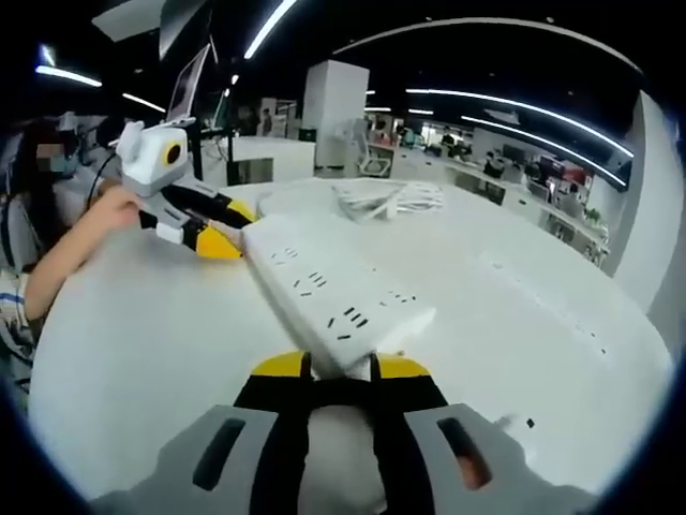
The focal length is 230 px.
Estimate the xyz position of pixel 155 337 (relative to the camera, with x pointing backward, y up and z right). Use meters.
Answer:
(-0.127, -0.063, -0.146)

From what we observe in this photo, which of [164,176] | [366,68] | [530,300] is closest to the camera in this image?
[164,176]

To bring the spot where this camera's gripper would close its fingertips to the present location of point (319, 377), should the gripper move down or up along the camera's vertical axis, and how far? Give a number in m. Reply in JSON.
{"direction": "down", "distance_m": 0.022}

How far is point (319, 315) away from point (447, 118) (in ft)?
18.030

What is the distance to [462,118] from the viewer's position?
3740mm

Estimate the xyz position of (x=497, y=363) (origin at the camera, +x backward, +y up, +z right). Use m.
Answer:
(-0.144, -0.090, 0.134)

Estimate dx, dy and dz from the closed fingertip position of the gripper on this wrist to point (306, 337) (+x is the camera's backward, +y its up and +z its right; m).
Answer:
(-0.021, 0.000, -0.035)

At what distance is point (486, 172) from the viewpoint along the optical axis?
7.423 feet

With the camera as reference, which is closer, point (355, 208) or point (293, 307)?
point (293, 307)

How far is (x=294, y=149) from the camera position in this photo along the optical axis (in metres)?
1.732

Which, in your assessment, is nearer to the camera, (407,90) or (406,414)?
(406,414)

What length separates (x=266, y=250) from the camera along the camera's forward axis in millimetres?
216

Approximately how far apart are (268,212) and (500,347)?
0.361 meters

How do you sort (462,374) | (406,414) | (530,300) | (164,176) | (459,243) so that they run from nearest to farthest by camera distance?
(406,414) → (462,374) → (164,176) → (530,300) → (459,243)

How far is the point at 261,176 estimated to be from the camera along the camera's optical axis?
1735mm

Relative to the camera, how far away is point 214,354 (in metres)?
0.131

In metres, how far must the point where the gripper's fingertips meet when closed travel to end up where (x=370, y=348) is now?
0.007

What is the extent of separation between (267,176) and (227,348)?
1862mm

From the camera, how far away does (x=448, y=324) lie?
0.184 meters

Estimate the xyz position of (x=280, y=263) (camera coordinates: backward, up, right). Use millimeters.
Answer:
(-201, -5, -55)

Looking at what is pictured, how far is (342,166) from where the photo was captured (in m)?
4.206

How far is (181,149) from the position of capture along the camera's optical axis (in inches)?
7.42

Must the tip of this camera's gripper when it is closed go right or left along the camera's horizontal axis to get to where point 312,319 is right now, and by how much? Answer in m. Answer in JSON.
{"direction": "left", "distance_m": 0.031}

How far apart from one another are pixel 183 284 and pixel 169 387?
11.2 cm

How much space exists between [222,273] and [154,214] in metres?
0.104

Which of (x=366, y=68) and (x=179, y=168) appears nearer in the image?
(x=179, y=168)

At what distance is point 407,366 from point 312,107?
4.846 m
